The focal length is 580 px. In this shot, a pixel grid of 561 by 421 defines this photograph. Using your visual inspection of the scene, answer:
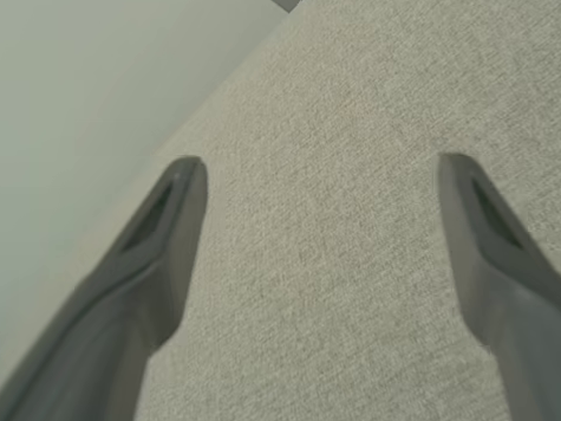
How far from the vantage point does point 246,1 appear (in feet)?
2.264

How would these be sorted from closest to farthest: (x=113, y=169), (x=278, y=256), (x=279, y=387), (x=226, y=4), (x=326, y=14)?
(x=279, y=387) → (x=278, y=256) → (x=326, y=14) → (x=226, y=4) → (x=113, y=169)

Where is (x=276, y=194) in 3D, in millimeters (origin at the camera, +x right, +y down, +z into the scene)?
(-2, -8, 294)

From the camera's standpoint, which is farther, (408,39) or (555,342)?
(408,39)

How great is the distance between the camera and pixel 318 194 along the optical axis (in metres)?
0.266

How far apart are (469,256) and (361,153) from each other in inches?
6.60

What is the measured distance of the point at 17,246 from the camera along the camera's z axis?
3.259 feet

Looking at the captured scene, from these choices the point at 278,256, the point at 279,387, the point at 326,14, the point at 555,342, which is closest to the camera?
the point at 555,342

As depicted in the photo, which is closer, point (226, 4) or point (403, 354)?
point (403, 354)

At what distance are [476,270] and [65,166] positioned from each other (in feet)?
2.817

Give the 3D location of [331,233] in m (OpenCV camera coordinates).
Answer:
(0.022, 0.009, 0.248)

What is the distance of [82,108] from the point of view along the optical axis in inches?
31.25

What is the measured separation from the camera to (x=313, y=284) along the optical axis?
245mm

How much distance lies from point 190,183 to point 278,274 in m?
0.168

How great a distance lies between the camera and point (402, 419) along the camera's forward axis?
0.625 feet

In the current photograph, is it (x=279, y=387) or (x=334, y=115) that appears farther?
(x=334, y=115)

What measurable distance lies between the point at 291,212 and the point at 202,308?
0.234ft

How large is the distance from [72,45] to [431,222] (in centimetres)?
64.1

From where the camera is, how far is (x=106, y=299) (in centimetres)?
8.1

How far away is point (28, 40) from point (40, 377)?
0.742m

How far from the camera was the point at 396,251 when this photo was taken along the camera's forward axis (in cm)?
21.6

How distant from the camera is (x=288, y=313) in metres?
0.250

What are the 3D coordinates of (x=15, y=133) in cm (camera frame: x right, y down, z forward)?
(-37.1, -10.9, 81.9)
